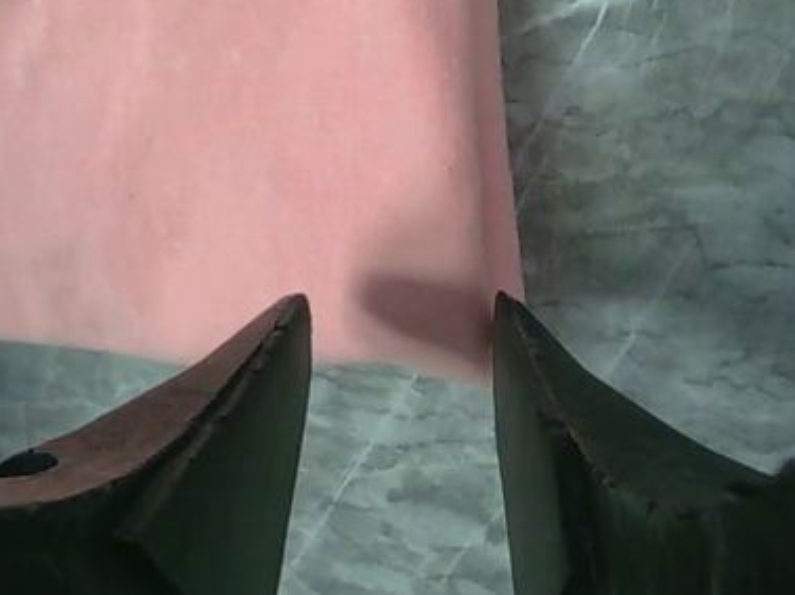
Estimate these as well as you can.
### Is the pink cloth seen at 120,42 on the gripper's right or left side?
left

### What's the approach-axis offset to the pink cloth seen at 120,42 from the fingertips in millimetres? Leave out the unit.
59

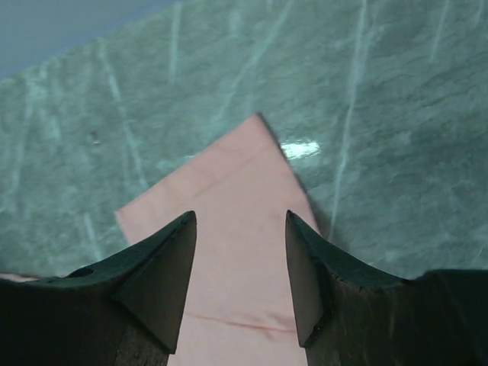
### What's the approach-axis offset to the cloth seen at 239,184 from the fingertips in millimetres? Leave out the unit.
72

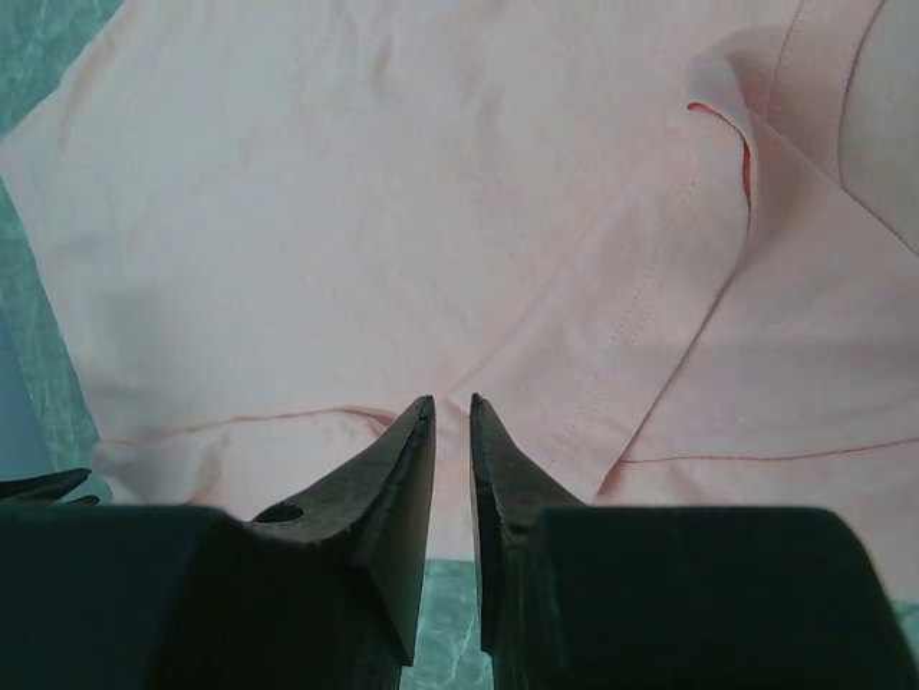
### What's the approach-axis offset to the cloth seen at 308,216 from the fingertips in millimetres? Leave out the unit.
163

